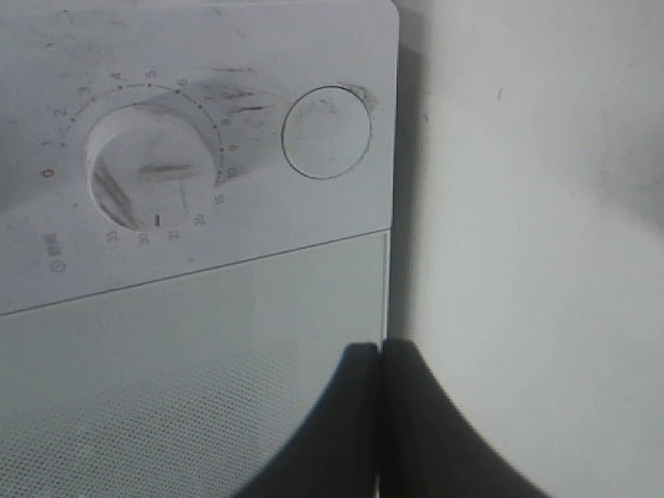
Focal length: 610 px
Q1. How much jaw opening does the button require, in cm? Answer in JSON.
A1. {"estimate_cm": 3.5}

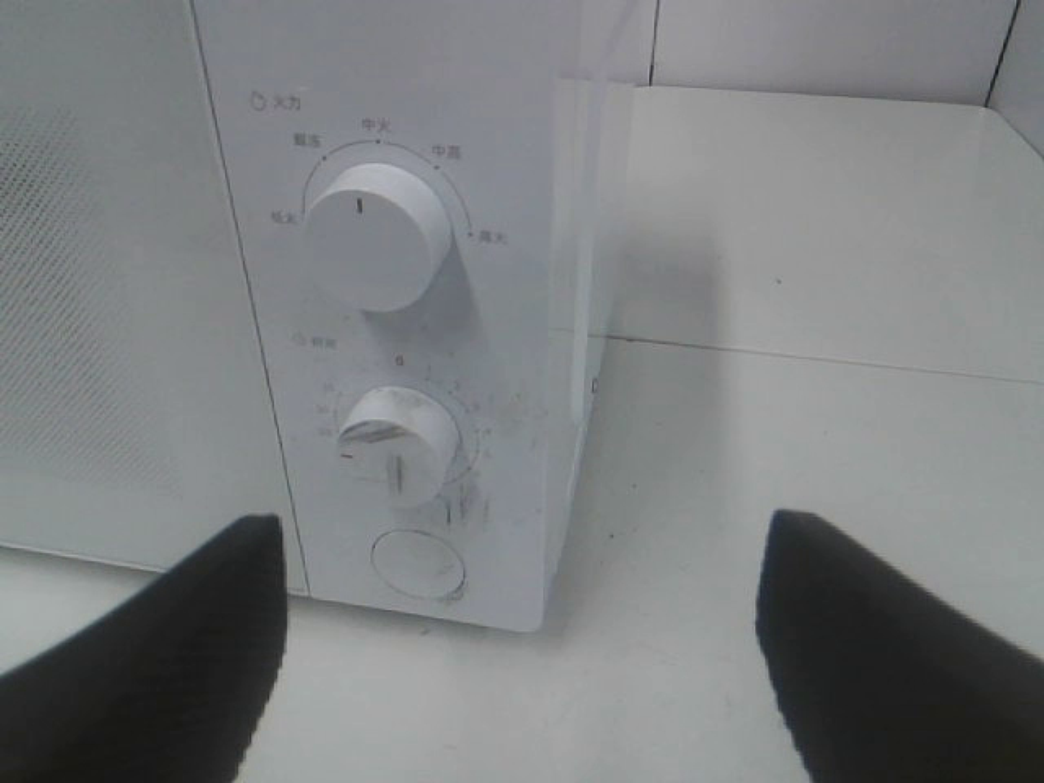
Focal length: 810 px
Q2. How much jaw opening does the round button require, in cm? Answer in JSON.
A2. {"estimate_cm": 3.6}

